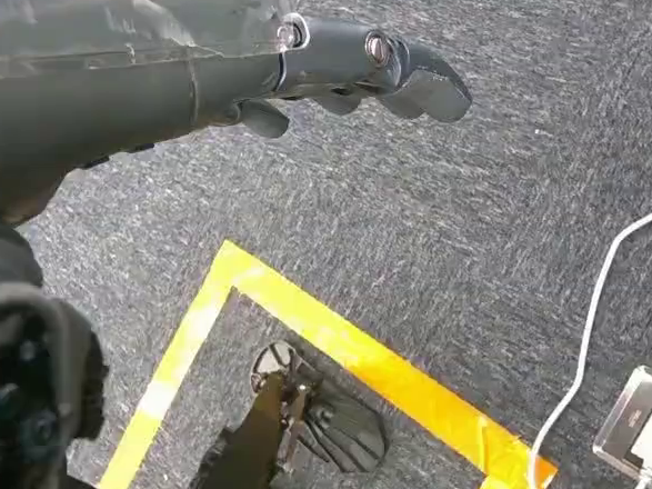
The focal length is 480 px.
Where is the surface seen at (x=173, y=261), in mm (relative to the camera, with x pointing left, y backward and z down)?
(315, -1010, 36)

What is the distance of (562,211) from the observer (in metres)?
0.699

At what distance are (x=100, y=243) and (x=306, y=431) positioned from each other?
0.614 meters

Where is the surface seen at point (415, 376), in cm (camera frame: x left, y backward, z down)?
(-15.4, -79.6, 22.4)

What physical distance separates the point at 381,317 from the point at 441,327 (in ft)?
0.332

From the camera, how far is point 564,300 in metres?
0.686

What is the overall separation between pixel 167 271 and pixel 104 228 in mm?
193

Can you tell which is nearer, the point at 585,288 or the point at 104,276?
the point at 585,288

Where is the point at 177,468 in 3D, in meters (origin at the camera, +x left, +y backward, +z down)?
(0.301, -0.976, 0.457)

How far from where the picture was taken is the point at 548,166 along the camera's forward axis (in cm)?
71.3

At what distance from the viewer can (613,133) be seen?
68.0 cm

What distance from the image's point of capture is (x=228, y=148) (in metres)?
0.960

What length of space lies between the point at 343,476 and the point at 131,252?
2.080 feet

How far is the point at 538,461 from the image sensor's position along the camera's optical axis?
0.697m

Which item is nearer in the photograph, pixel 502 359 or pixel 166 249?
pixel 502 359

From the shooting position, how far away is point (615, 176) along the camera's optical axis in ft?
2.209

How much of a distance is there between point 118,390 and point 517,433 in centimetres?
79.1

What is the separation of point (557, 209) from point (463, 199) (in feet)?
0.466

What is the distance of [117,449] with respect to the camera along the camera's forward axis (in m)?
1.022

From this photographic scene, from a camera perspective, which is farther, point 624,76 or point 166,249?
point 166,249

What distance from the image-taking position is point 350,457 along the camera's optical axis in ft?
2.666
